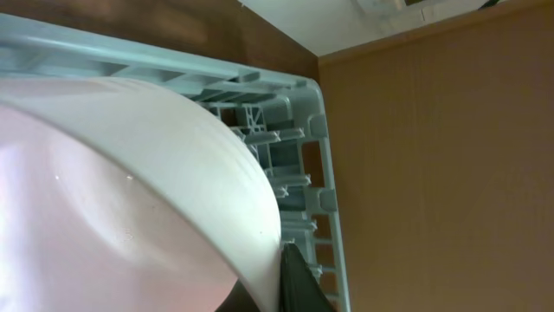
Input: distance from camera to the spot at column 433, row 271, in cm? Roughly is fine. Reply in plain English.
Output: In camera coordinates, the spot at column 433, row 271 has a depth of 52 cm.
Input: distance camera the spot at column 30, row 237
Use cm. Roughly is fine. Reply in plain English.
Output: The spot at column 30, row 237 has a depth from the camera of 11 cm.
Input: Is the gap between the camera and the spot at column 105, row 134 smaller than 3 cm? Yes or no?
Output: No
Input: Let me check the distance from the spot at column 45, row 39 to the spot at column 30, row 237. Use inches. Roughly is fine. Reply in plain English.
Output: The estimated distance from the spot at column 30, row 237 to the spot at column 45, row 39 is 4 in.
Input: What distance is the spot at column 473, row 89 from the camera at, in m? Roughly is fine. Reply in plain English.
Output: In camera coordinates, the spot at column 473, row 89 has a depth of 0.49 m.
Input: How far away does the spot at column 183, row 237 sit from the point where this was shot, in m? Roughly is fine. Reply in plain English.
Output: Measured from the camera, the spot at column 183, row 237 is 0.14 m away.
